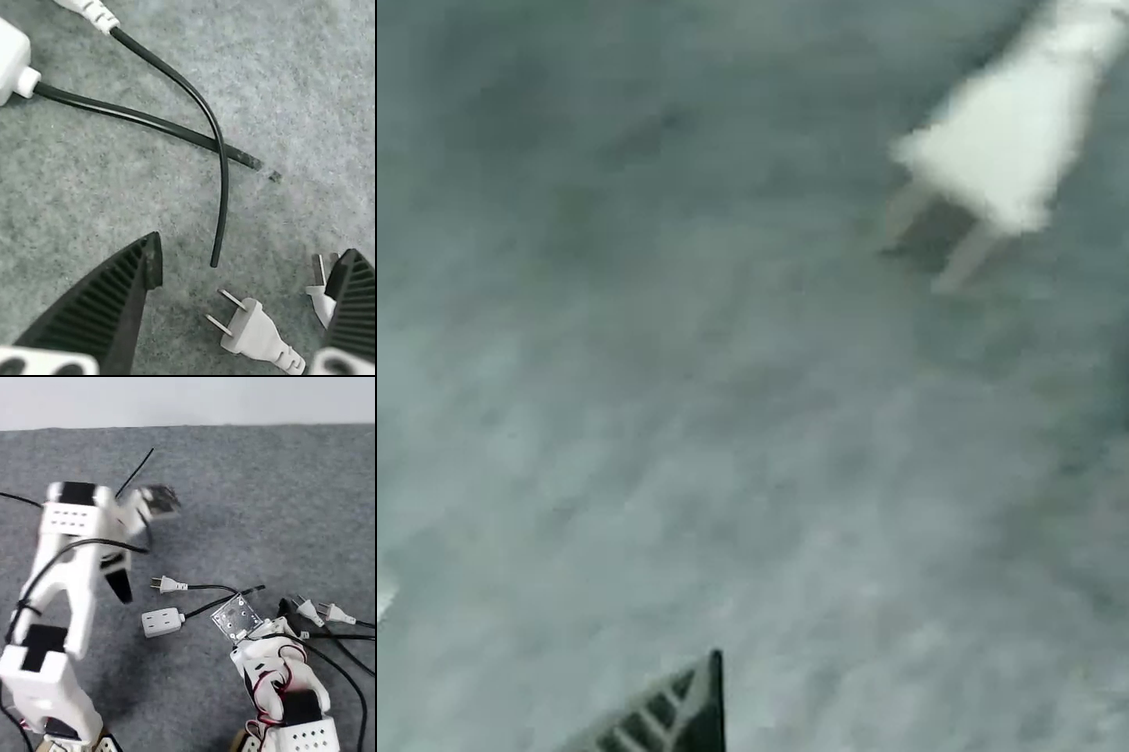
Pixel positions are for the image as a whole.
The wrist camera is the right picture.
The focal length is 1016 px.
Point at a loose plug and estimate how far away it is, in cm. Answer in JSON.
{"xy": [1018, 136], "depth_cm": 14.6}
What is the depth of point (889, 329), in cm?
16.0
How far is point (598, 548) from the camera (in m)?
0.17
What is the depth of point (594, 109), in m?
0.14
